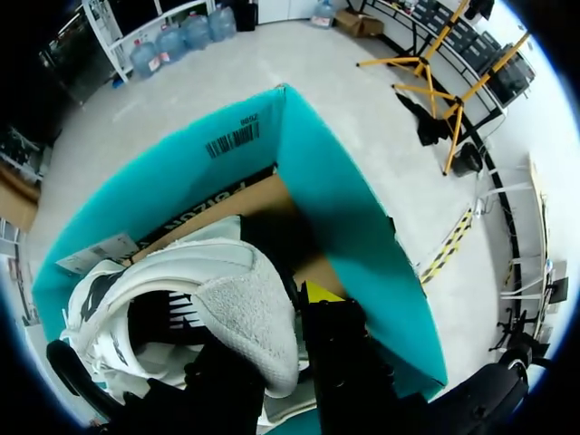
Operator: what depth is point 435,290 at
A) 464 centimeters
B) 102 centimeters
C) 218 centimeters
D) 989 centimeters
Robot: B
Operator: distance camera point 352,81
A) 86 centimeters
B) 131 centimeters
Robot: B
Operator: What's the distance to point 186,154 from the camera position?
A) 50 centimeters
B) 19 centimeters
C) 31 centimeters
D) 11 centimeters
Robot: D
